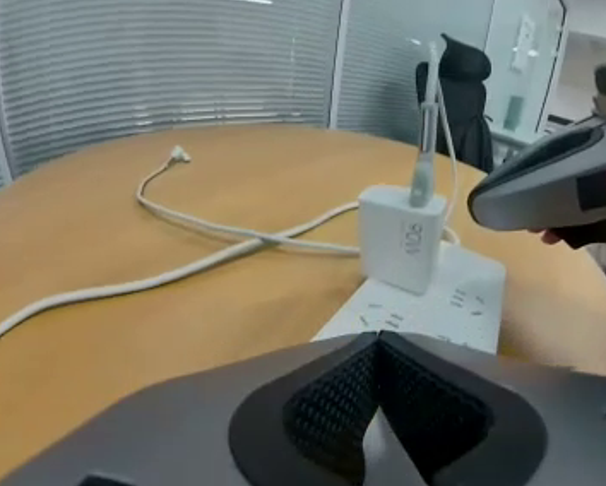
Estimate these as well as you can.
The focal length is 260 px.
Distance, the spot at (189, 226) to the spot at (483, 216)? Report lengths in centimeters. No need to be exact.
About 26 centimeters
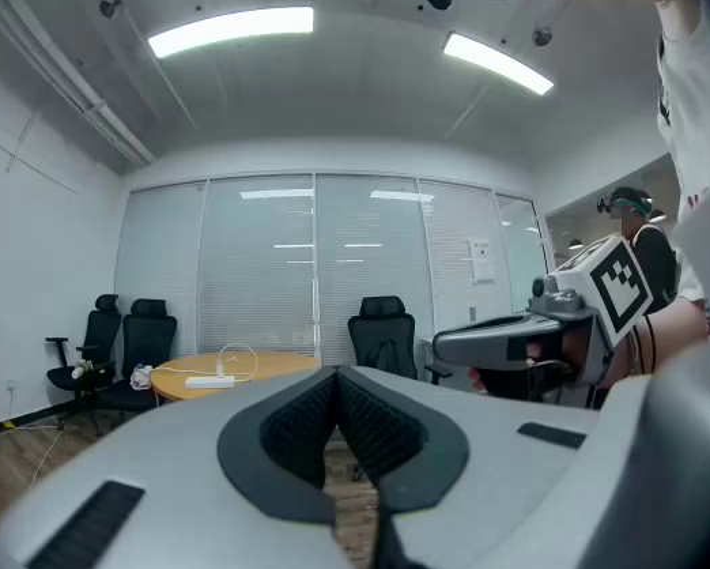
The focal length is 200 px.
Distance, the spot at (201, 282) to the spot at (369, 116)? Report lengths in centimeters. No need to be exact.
About 249 centimeters
